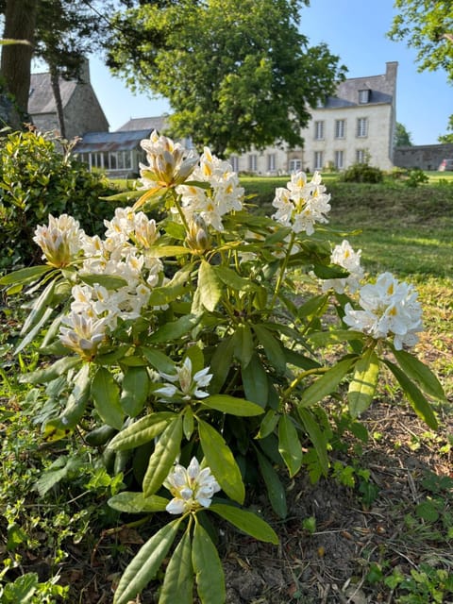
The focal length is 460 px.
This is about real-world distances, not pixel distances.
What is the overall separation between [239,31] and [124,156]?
1183 centimetres

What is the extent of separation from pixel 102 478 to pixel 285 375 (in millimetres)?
550

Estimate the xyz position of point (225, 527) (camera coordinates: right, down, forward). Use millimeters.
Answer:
(-4, 644, 1311)

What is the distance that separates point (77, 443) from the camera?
140cm

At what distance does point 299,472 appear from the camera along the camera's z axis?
1.49 meters

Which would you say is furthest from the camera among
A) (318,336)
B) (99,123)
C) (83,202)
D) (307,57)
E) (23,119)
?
(99,123)

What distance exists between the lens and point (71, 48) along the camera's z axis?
338 inches

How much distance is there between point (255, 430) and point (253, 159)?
35052 mm

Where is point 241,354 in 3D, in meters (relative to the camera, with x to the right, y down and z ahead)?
(0.04, 0.13, 1.13)

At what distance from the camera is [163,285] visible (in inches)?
44.8

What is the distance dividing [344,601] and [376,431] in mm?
770

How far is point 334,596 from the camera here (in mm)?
1161

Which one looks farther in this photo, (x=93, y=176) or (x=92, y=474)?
(x=93, y=176)

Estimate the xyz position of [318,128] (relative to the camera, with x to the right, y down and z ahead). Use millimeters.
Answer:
(6678, -12568, 33250)

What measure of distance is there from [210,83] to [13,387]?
1718cm

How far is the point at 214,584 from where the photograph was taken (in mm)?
840

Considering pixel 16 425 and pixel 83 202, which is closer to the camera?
pixel 16 425

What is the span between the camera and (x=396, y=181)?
503 inches

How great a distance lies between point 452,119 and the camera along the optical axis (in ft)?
41.2

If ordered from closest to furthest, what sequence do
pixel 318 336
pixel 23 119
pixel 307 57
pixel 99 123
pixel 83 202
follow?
1. pixel 318 336
2. pixel 83 202
3. pixel 23 119
4. pixel 307 57
5. pixel 99 123

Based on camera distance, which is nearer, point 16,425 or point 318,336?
point 318,336

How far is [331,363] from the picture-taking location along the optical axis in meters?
2.34

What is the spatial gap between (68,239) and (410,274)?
3.78 metres
